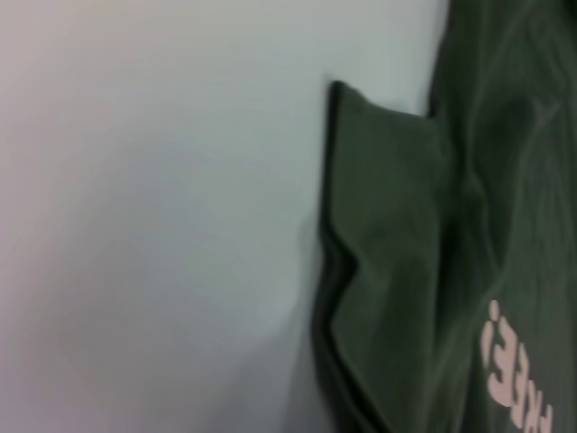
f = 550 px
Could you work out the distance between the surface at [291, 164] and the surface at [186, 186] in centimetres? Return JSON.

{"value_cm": 5.1}

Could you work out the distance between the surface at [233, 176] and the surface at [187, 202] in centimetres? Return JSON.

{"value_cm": 2.1}

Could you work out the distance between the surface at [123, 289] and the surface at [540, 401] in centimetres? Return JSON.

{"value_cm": 37.7}

